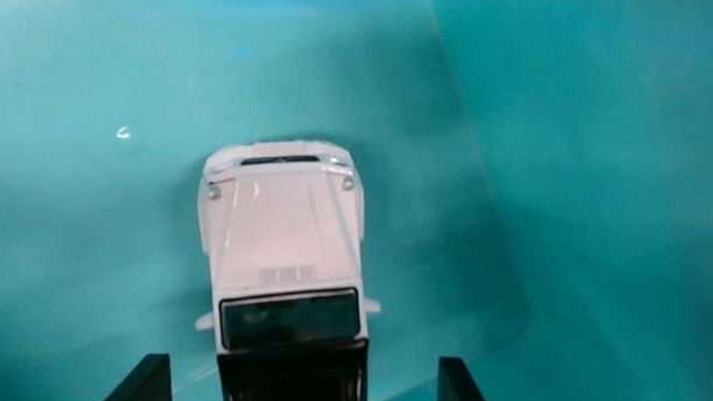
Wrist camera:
In the wrist-mounted camera's picture, how far above or below the tool's aim does the white jeep toy @ <284, 260> appear?

Up 4.5 cm

Where does the white jeep toy @ <284, 260> sit laterally compared with the fingertips?

Left 0.6 cm

